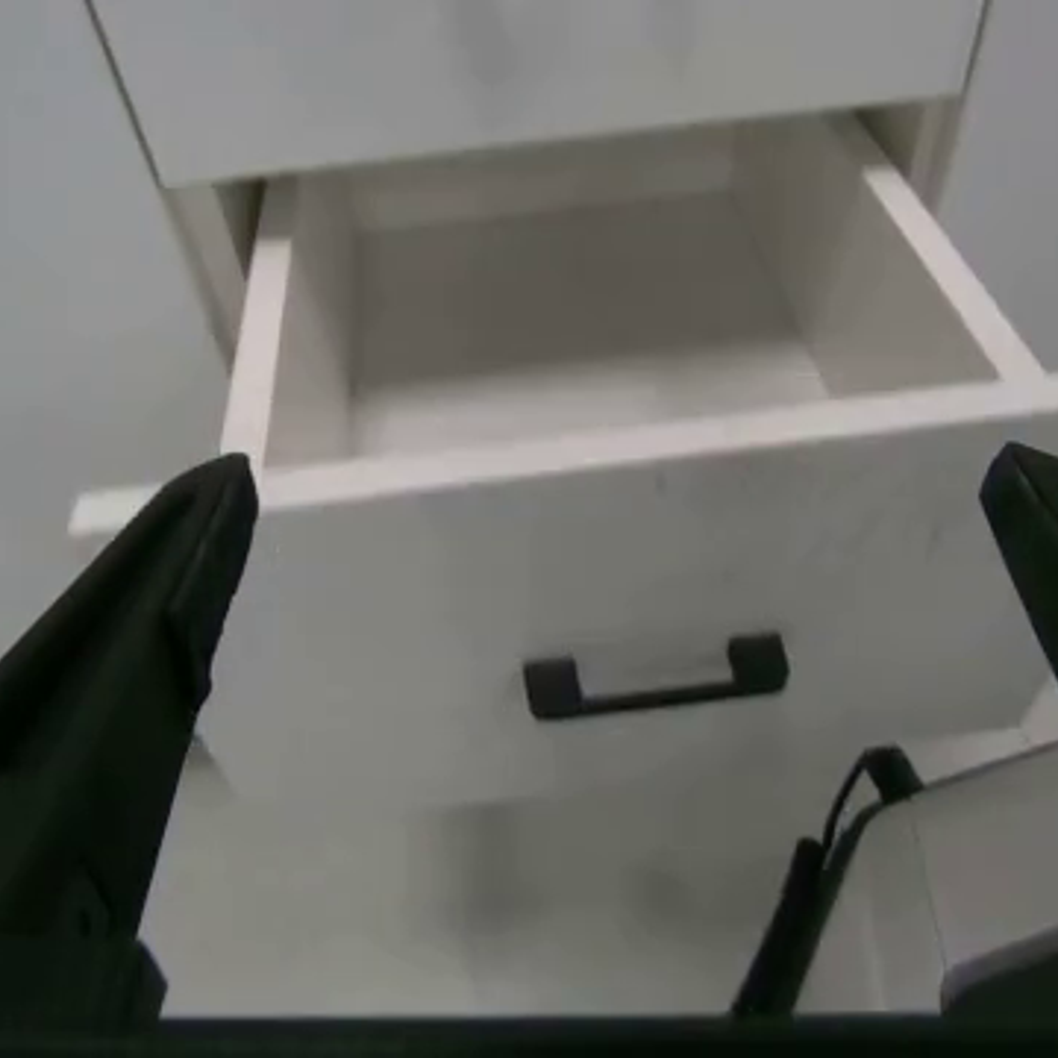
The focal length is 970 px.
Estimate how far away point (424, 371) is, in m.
0.60
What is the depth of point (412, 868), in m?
0.74
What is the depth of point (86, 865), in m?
0.08
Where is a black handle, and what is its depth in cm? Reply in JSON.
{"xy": [753, 650], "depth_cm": 37.9}
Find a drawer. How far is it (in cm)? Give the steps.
Location: (277, 86)
Endpoints: (127, 92), (956, 92)
Span in the image = 956 − 127 = 829 px
Physical span ≈ 36.9 cm
Distance from the camera = focal length × physical span / span in the image = 970 × 36.9 / 829 = 43.2 cm
